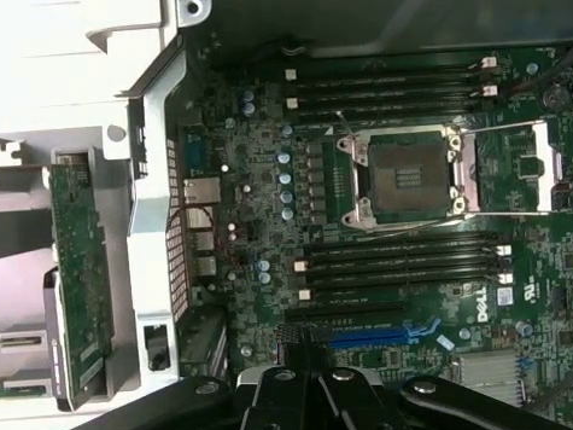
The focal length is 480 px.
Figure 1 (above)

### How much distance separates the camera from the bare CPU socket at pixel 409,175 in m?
0.353 m

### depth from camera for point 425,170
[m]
0.353 m

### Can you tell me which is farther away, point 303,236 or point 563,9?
point 303,236

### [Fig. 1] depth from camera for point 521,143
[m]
0.357 m

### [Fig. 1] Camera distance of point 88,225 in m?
0.325 m

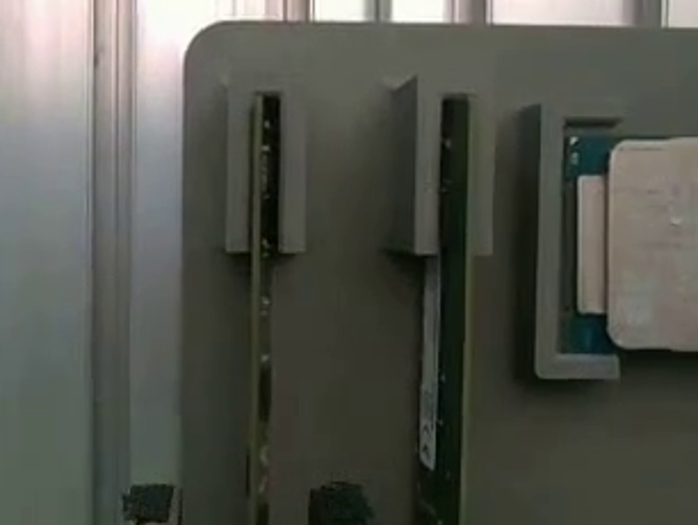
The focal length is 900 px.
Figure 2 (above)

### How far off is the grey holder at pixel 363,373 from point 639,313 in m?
0.057 m

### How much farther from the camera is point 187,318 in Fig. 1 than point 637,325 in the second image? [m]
0.117 m

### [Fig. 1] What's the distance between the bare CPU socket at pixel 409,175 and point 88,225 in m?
0.232 m

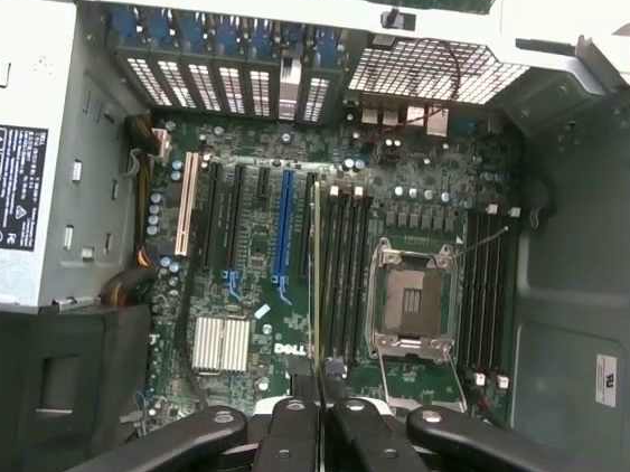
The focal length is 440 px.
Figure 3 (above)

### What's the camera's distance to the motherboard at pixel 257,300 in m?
0.371 m

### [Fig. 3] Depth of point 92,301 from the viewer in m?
0.279 m

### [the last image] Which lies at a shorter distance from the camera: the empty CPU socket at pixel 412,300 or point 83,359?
point 83,359

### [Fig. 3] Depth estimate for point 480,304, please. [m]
0.387 m

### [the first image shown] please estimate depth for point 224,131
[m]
0.350 m

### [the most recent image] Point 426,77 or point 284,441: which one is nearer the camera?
point 284,441

